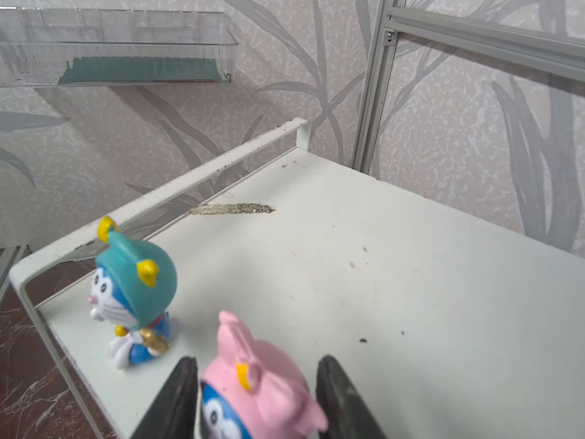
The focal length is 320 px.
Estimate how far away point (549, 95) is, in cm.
37.0
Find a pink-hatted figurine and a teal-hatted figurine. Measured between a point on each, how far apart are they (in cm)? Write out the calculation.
Pink-hatted figurine: pixel (262, 413), depth ~ 6.9 cm
Teal-hatted figurine: pixel (132, 290), depth ~ 10.1 cm
Difference across the image ~ 4.2 cm
Depth difference = 10.1 - 6.9 = 3.2 cm
Distance = sqrt(difference across the image**2 + depth difference**2) = sqrt(4.2**2 + 3.2**2) = 5.3 cm
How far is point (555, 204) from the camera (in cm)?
37.9
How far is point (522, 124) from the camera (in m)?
0.403
